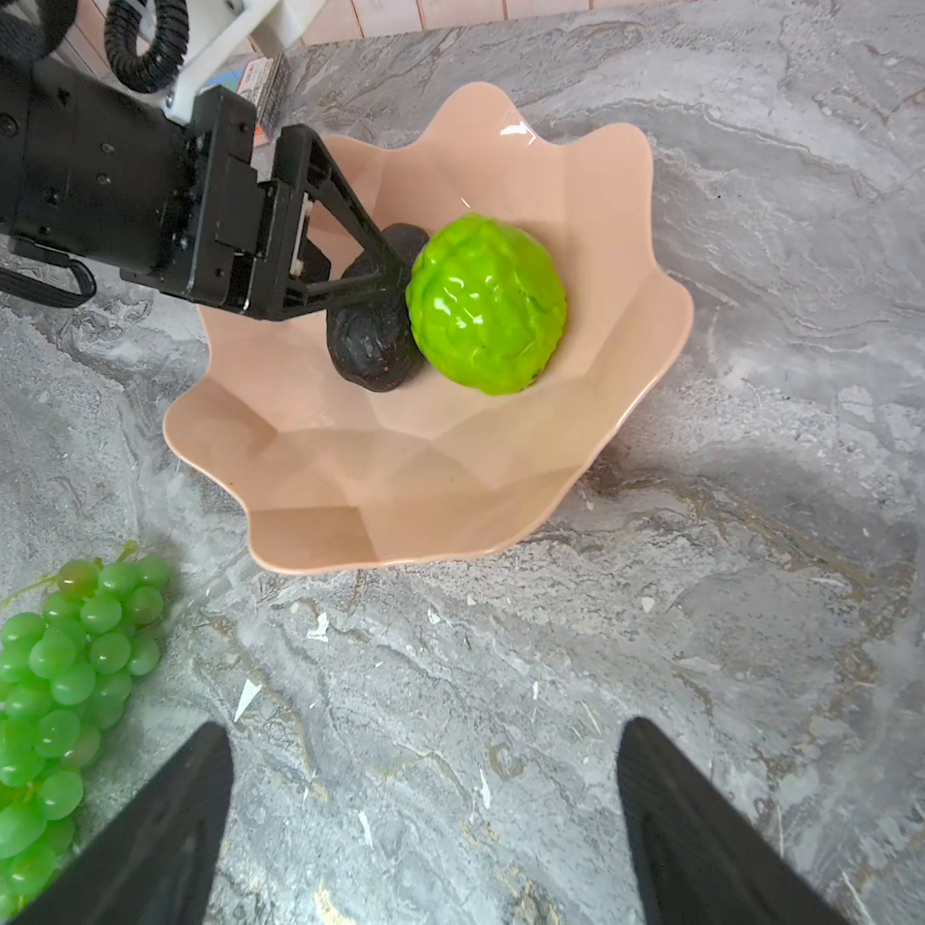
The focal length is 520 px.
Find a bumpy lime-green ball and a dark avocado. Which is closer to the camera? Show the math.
Bumpy lime-green ball: at (489, 303), depth ≈ 23.0 cm
Dark avocado: at (371, 338), depth ≈ 26.2 cm
Depths: 23.0 < 26.2
Closer to the camera: bumpy lime-green ball
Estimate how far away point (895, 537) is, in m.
0.203
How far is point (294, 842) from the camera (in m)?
0.233
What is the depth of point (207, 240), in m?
0.181
